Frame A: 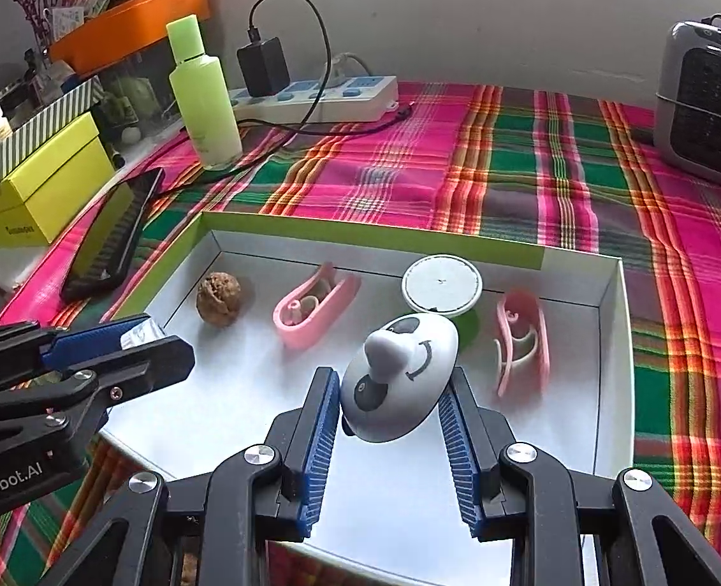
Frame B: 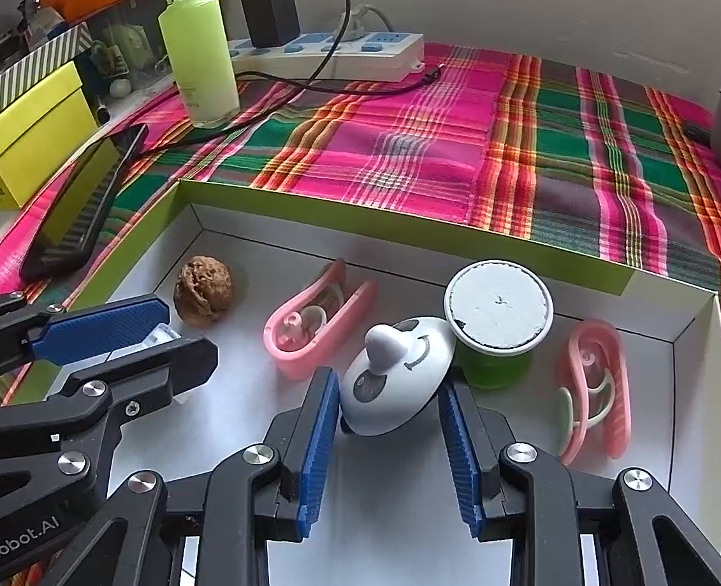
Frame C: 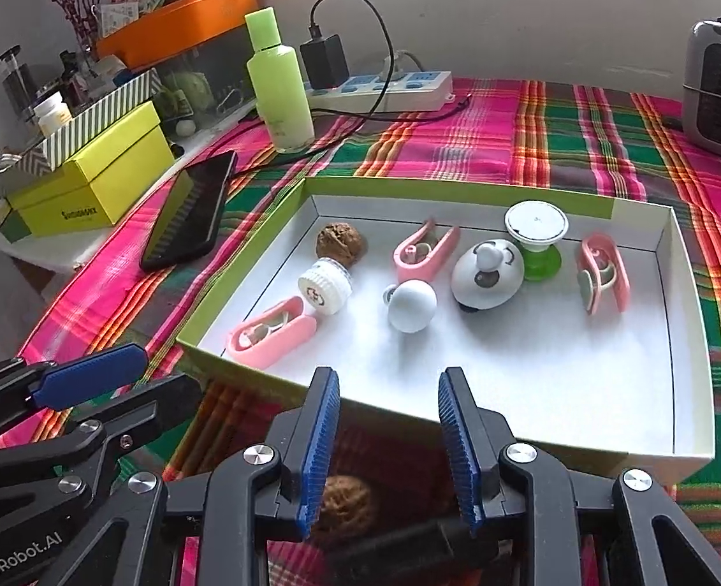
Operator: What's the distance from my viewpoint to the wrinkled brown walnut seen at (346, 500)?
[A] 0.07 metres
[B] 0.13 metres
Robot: [B] 0.13 metres
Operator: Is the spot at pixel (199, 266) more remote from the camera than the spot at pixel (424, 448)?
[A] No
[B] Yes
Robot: [B] Yes
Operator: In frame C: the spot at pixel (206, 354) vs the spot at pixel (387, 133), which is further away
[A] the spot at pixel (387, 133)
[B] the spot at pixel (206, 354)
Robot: [A] the spot at pixel (387, 133)
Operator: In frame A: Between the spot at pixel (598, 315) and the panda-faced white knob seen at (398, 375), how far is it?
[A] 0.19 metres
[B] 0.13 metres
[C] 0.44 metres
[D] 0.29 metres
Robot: [B] 0.13 metres
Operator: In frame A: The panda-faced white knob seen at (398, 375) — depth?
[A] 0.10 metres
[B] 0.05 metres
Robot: [A] 0.10 metres
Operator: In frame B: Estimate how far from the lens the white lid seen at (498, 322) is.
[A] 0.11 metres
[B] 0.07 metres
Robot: [A] 0.11 metres
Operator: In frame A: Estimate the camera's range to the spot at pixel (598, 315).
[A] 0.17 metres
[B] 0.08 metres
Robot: [A] 0.17 metres
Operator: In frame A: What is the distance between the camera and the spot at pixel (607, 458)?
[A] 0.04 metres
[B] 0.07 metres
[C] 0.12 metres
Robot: [C] 0.12 metres
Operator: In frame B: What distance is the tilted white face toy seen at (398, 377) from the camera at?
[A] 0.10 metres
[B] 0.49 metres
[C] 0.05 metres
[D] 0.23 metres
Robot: [A] 0.10 metres
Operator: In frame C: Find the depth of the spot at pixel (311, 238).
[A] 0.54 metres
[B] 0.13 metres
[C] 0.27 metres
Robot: [C] 0.27 metres
